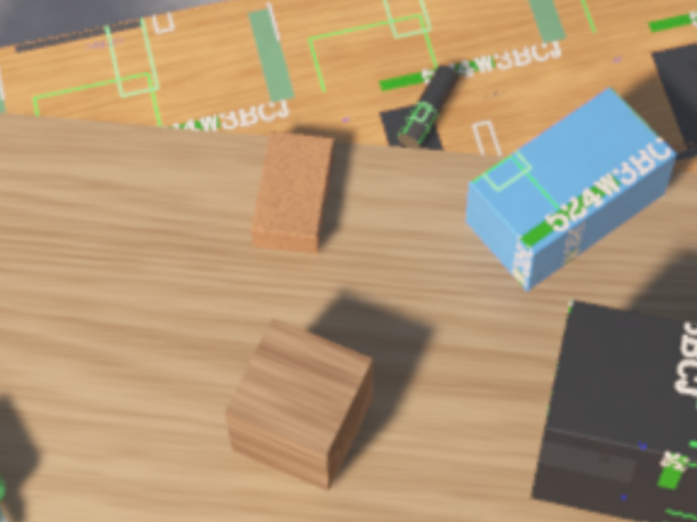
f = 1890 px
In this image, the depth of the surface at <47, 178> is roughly 103 centimetres.
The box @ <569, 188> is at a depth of 97 centimetres.
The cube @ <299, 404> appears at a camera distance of 92 centimetres.
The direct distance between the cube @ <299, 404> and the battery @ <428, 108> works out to 20 centimetres.
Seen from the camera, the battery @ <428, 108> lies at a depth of 103 centimetres.
